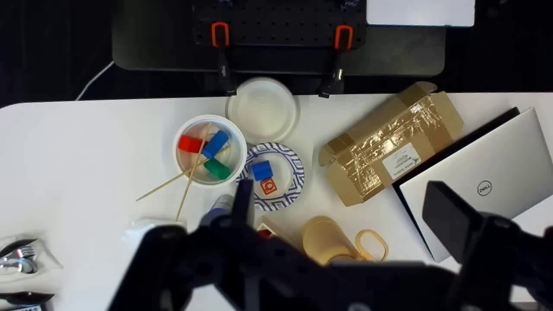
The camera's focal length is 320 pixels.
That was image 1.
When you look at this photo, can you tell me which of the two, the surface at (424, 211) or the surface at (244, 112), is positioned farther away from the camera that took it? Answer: the surface at (244, 112)
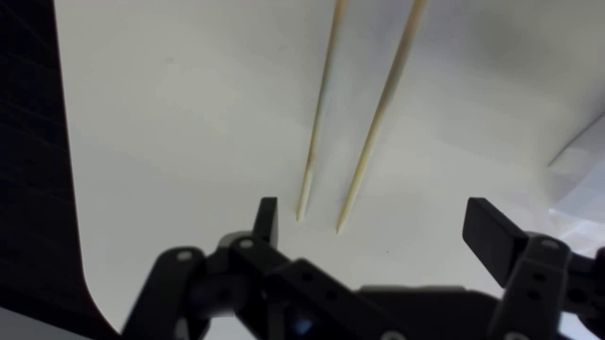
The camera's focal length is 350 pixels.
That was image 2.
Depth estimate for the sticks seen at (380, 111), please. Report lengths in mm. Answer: about 181 mm
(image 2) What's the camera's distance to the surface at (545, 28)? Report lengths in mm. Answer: about 150 mm
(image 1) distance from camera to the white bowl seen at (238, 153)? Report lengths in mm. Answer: about 712 mm
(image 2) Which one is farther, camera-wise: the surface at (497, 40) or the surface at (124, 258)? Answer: the surface at (124, 258)
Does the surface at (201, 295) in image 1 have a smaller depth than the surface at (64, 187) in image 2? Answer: yes
